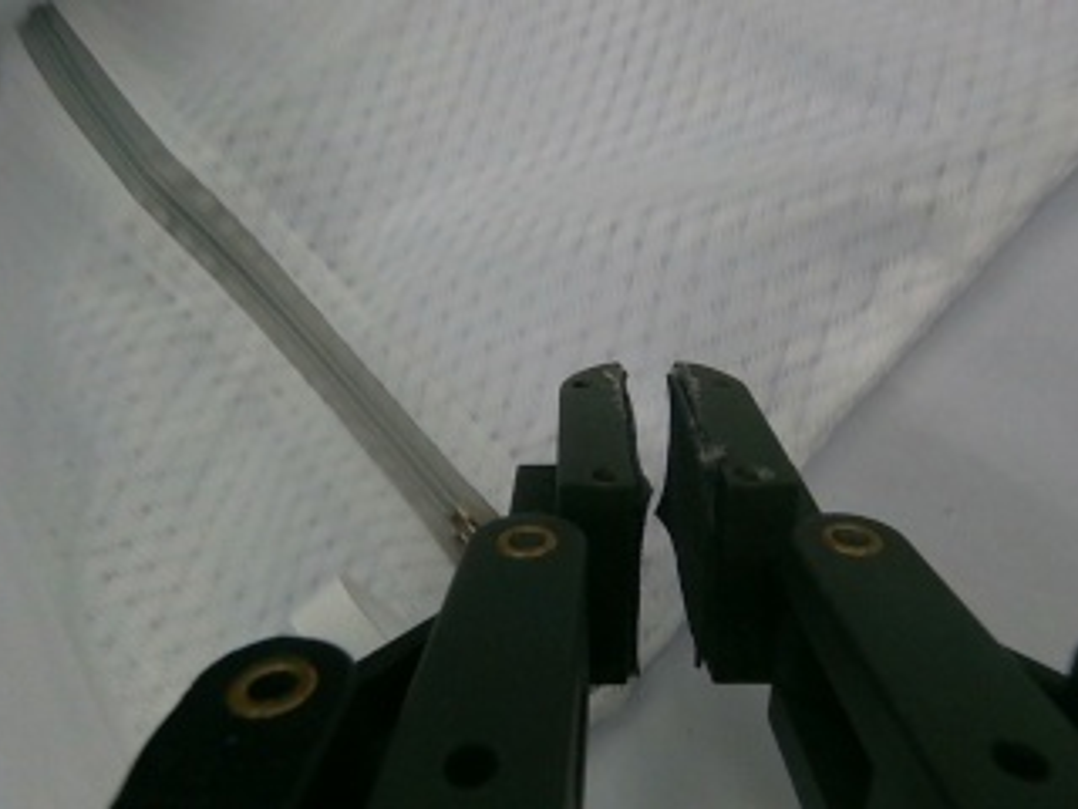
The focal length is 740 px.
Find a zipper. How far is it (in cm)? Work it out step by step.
Location: (183, 203)
Edge pixels: (231, 296), (271, 260)
Size in pixels = √((271 - 231)² + (296 - 260)²) = 54 px
True size ≈ 1.3 cm
Depth = focal length × true size / size in pixels = 740 × 1.3 / 54 = 17.8 cm
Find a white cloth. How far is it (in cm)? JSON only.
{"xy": [554, 187], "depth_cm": 16.9}
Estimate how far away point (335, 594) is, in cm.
13.4
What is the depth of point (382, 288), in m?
0.17
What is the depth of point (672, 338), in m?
0.15
